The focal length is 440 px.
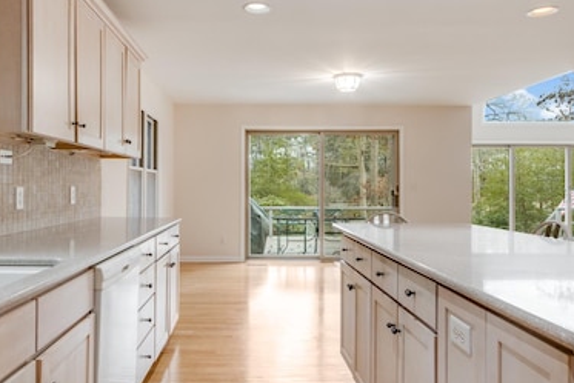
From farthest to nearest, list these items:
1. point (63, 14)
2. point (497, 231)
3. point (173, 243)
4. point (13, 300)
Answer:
point (173, 243) → point (497, 231) → point (63, 14) → point (13, 300)

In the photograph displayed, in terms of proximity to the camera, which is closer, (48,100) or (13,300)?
(13,300)

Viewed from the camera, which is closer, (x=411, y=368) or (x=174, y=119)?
(x=411, y=368)

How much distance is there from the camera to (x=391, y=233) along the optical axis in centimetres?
250

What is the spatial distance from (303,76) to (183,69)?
1.28 metres

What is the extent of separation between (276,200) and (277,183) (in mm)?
251

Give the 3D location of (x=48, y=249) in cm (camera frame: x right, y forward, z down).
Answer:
(-93, 169, 22)

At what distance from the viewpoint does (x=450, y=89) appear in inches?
220

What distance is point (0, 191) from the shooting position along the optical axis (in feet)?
6.73

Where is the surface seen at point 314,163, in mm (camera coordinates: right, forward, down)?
(396, 6512, -417)

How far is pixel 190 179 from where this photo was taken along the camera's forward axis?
639cm

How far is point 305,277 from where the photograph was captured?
540 cm

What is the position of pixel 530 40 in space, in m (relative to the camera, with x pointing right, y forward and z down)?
(1.99, 3.68, -1.24)

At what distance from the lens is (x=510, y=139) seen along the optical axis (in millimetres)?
7562

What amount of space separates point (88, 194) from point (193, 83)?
7.85 feet

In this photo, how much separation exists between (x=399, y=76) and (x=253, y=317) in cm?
299

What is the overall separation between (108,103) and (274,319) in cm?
219

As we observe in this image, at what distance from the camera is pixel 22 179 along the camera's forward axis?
2.24 m

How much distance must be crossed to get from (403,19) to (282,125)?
3.42 metres

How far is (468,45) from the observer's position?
3784mm

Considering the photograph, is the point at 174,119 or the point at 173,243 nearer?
the point at 173,243

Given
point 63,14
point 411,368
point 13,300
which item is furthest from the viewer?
point 63,14

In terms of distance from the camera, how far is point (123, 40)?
2854 millimetres
